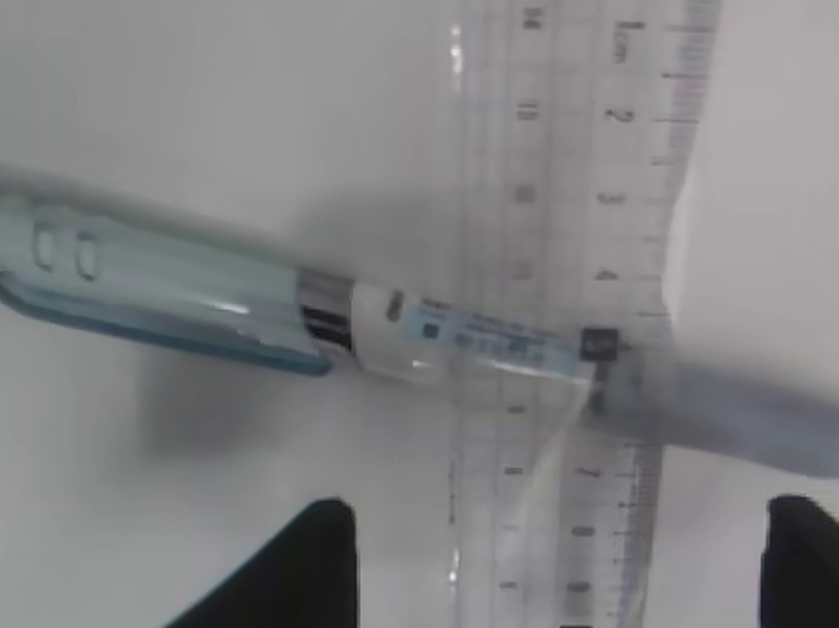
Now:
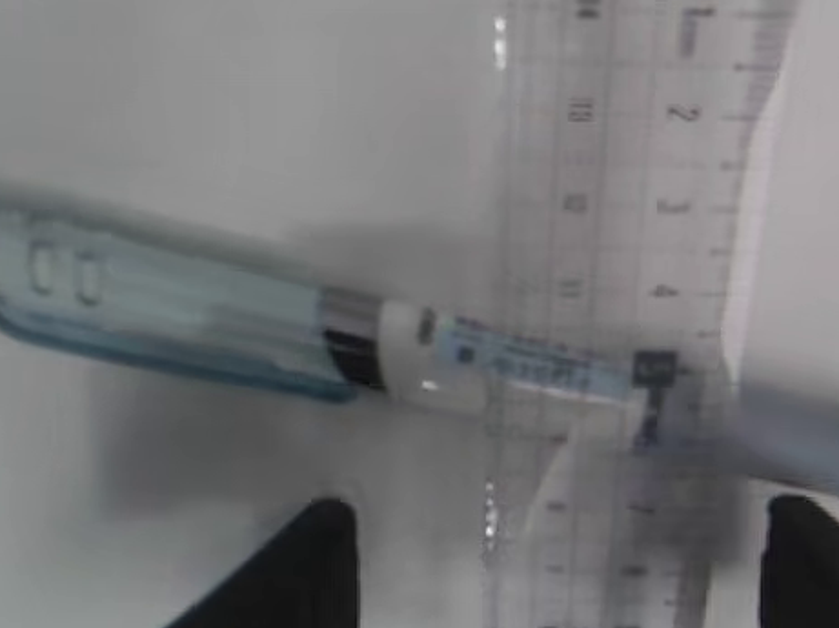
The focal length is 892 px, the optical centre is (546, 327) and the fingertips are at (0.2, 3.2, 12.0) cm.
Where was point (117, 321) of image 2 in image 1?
[114, 296]
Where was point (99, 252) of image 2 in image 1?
[97, 233]
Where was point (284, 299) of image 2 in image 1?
[265, 278]
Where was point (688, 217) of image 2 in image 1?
[625, 208]
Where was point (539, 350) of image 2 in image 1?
[497, 328]
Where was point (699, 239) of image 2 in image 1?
[635, 227]
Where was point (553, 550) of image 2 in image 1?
[511, 512]
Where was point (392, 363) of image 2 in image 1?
[363, 338]
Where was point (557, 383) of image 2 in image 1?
[513, 358]
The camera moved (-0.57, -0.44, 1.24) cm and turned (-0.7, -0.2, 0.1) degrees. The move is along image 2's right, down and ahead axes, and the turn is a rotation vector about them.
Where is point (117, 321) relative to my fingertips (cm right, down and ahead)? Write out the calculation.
Same point in image 1: (114, 296)
Lens distortion: small
Corrected for the turn = (114, 296) rotated by (0.7, 0.2, -0.1) degrees = (118, 286)
Shift in y = 286 - 321 = -35 px
Pixels from centre = 286 - 327 = -41 px
Depth = (focal length * move down - pixels from centre * move ahead) / shift = (892 * (-0.44) - (-41) * 1.24) / (-35) = (-392.48 - (-50.84)) / (-35) = -341.64 / (-35) = 9.8 cm
Right of the camera = (x - centre x) * depth / focal length = (117 - 546) * 9.8 / 892 = -4.7 cm
Down from the camera = (y - centre y) * depth / focal length = (321 - 327) * 9.8 / 892 = -0.1 cm
Offset = (right, down, depth) - fingertips = (-4.7, -0.1, 9.8) - (0.2, 3.2, 12.0) = (-4.9, -3.3, -2.2) cm
Is that point where the fingertips would close? no
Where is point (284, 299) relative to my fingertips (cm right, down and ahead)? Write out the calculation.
Same point in image 1: (265, 278)
Lens distortion: small
Corrected for the turn = (265, 278) rotated by (0.7, 0.2, -0.1) degrees = (268, 268)
Shift in y = 268 - 299 = -31 px
Pixels from centre = 268 - 327 = -59 px
Depth = (focal length * move down - pixels from centre * move ahead) / shift = (892 * (-0.44) - (-59) * 1.24) / (-31) = (-392.48 - (-73.16)) / (-31) = -319.32 / (-31) = 10.3 cm
Right of the camera = (x - centre x) * depth / focal length = (284 - 546) * 10.3 / 892 = -3.0 cm
Down from the camera = (y - centre y) * depth / focal length = (299 - 327) * 10.3 / 892 = -0.3 cm
Offset = (right, down, depth) - fingertips = (-3.0, -0.3, 10.3) - (0.2, 3.2, 12.0) = (-3.2, -3.5, -1.7) cm
Is that point where the fingertips would close? no
